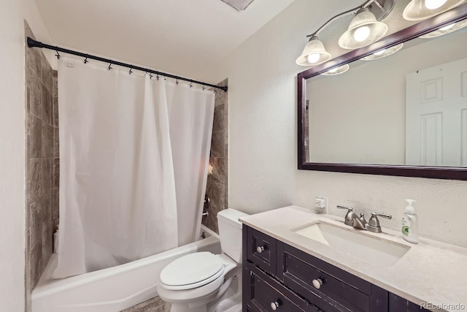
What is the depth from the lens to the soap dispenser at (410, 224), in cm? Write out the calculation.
Opposite edges: (408, 198), (410, 242)
Real span across the line of sight ≈ 18.3 cm
Apparent span = sqrt((410 - 408)^2 + (242 - 198)^2) = 44 px
Focal length ≈ 190 px
Depth = focal length * real span / apparent span = 190 * 18.3 / 44 = 79.0 cm
